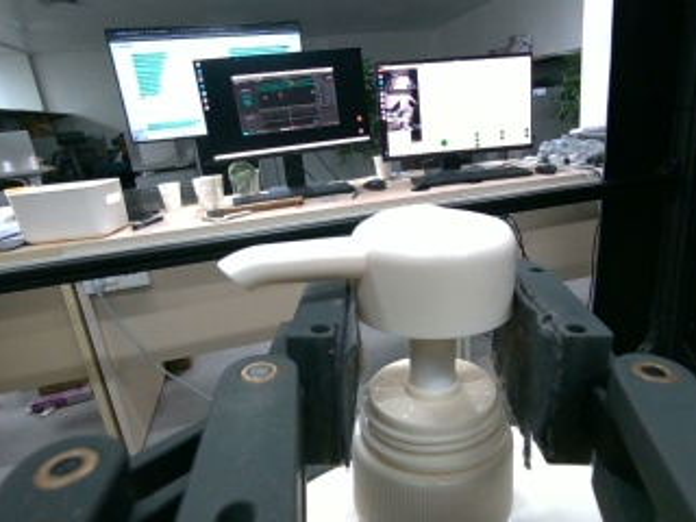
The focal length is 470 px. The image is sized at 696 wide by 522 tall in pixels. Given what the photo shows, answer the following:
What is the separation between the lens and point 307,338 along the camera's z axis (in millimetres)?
75

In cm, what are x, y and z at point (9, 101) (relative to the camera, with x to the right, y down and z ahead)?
(-337.4, -160.6, 501.8)

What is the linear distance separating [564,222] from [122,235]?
147.0cm

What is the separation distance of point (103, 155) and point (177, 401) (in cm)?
430.2

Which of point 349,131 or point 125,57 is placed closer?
point 349,131

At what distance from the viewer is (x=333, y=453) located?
7.9cm

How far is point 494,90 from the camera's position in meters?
1.784

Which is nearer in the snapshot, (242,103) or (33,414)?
(242,103)

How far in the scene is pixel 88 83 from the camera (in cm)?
511.3

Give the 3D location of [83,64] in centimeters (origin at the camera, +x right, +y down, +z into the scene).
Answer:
(-268.9, -201.8, 505.6)

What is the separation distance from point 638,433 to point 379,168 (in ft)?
6.239

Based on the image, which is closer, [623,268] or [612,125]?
[612,125]

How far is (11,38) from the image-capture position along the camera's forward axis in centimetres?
473.4

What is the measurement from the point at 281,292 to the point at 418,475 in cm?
146.7

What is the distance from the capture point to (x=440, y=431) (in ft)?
0.266

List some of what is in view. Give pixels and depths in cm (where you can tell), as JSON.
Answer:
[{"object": "long pale wooden desk", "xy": [253, 222]}, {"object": "white storage box", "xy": [68, 205], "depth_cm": 135.7}]

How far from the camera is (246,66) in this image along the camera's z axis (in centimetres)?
171.7

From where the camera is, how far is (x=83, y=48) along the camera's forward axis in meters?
4.924
